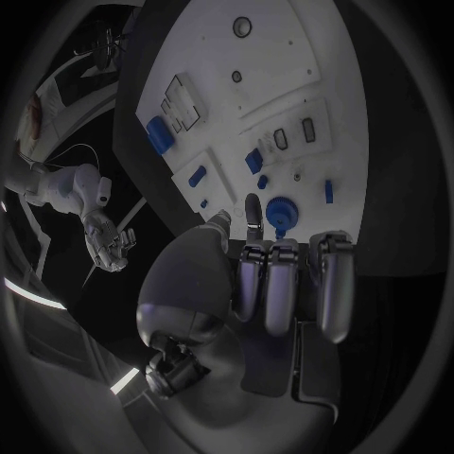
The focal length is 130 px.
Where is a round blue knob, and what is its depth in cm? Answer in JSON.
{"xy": [280, 213], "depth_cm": 20.7}
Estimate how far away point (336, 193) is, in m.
0.15
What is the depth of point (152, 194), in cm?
46.8
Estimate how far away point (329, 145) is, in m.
0.11
